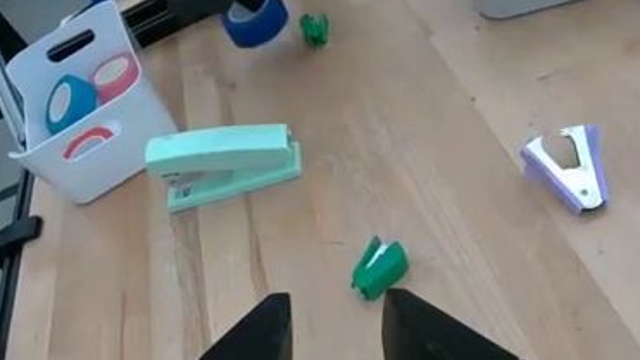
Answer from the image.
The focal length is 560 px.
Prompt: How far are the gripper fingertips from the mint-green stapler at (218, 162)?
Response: Approx. 33 cm

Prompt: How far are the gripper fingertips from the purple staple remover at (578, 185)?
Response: Approx. 28 cm

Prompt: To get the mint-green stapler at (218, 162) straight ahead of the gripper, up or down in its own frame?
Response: Down

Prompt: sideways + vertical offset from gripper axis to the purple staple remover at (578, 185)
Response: 17 cm right, then 4 cm down

